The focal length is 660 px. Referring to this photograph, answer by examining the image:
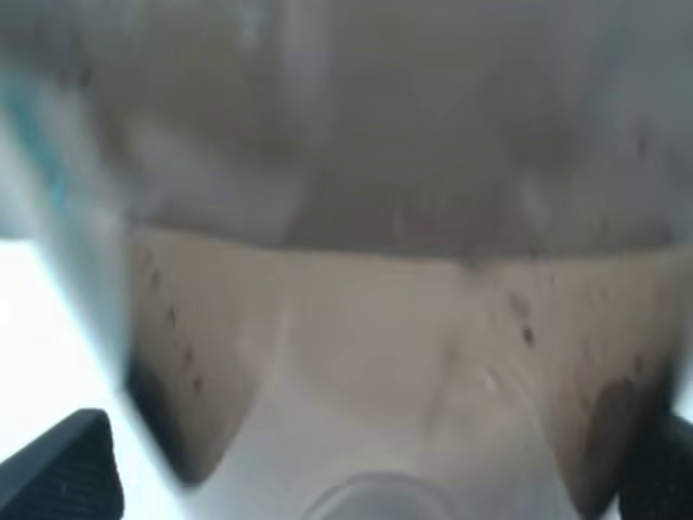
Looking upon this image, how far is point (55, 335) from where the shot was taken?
0.256m

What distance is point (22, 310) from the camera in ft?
0.866

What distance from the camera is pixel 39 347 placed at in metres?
0.252

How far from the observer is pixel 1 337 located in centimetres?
25.5

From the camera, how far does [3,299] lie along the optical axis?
26.7 centimetres

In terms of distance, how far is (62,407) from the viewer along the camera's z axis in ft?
0.768

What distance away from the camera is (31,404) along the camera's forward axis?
0.235 m
